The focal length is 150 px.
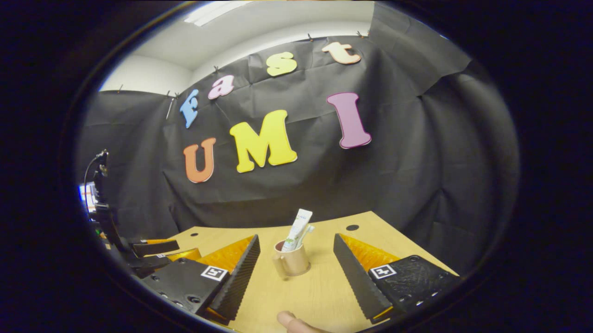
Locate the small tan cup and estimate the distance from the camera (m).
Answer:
(292, 260), 0.300 m

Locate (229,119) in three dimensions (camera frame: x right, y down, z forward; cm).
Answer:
(-42.4, -36.3, 80.4)

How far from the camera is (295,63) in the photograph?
2.319 ft

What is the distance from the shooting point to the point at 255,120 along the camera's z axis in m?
0.759

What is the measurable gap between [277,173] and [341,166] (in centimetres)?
31.1

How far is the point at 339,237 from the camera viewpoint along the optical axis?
0.131 meters

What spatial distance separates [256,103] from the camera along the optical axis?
767 mm

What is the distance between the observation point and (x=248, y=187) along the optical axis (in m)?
0.750

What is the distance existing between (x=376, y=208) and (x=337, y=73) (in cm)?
83.2

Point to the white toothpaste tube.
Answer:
[298,229]

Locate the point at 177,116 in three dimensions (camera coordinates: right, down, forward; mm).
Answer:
(-1117, -570, 952)

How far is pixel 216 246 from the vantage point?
51.4 centimetres

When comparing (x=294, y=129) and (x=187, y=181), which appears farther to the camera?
(x=187, y=181)

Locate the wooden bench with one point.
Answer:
[324,286]

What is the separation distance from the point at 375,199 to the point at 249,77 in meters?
1.126

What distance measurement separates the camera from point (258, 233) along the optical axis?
63.6 cm

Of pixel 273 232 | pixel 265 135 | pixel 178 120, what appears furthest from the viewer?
pixel 178 120

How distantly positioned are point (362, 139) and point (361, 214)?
0.390 m

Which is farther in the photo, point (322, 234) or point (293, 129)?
point (293, 129)

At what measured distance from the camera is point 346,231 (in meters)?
0.502
